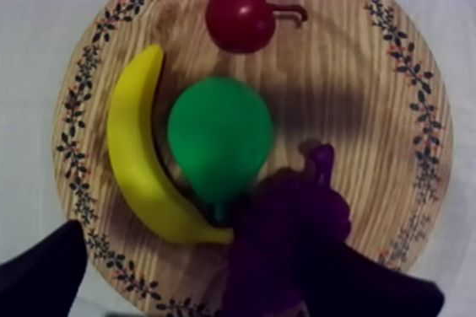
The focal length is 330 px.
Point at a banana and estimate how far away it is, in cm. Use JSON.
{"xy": [164, 209], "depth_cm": 21.2}
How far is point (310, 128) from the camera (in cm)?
22.2
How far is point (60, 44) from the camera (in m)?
0.278
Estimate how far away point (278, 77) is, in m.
0.229
